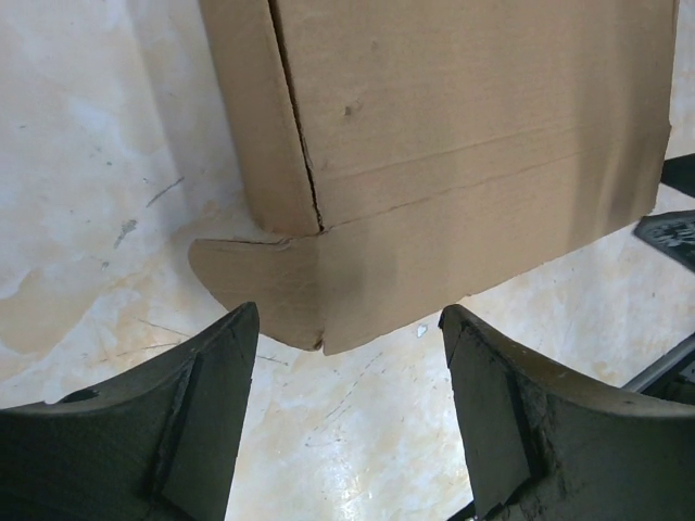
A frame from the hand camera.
1. Say which is more distant from the camera: the surface at 584,268 or the surface at 364,457. Return JSON.
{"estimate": "surface at 584,268"}
2. How distant is the surface at 533,62 from the surface at 364,457? In centimetres, please. A rough figure will do. Return JSON.
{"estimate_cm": 24}
3. How much larger is the depth of the surface at 589,219 than that of the surface at 135,272? In centimetres, please. A rough figure will do. Return JSON.
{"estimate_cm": 5}
4. Depth to the surface at 533,62, please. In centimetres, please. A rough figure will do. Return JSON.
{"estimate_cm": 19}
5. Estimate depth: the surface at 76,250. In centimetres, please. A rough figure will do. Return JSON.
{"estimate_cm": 17}
6. Give the 3D distance separating the surface at 135,272 and the surface at 584,268. In centimetres, please. A rough figure will do. Return JSON.
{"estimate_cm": 34}
7. camera to the surface at 406,192 distance pls
In centimetres, please. A rough figure will do. Return JSON.
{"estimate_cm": 16}
8. Distance, the surface at 589,219 to the surface at 406,192? In centimetres, please. A rough figure will do. Return JSON.
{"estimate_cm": 13}
